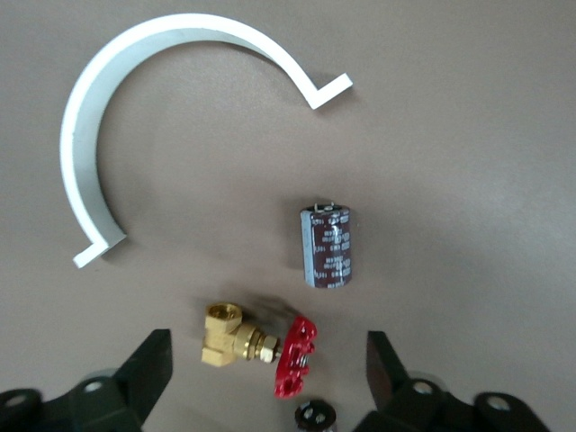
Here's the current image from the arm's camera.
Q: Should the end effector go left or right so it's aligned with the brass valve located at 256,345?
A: Easy: left.
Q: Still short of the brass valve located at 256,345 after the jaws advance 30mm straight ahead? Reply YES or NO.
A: YES.
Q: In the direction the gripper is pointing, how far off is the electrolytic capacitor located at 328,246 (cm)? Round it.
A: It's 4cm.
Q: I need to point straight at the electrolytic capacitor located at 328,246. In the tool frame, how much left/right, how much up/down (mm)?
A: To center the electrolytic capacitor located at 328,246 on the tool axis, the gripper moves 32mm right and 43mm up.
